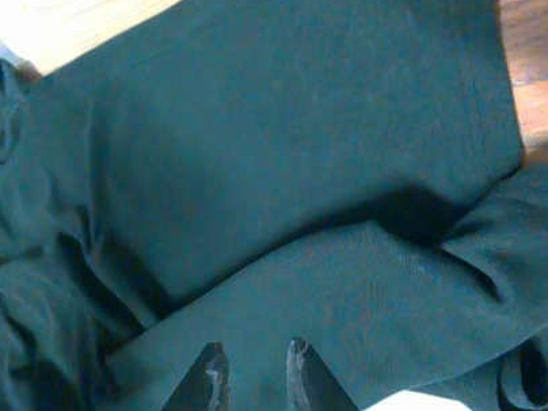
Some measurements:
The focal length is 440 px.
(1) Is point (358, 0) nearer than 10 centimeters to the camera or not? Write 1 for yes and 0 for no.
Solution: 0
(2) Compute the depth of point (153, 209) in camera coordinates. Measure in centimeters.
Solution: ~33.2 centimeters
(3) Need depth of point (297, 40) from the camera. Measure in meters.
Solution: ~0.261 meters
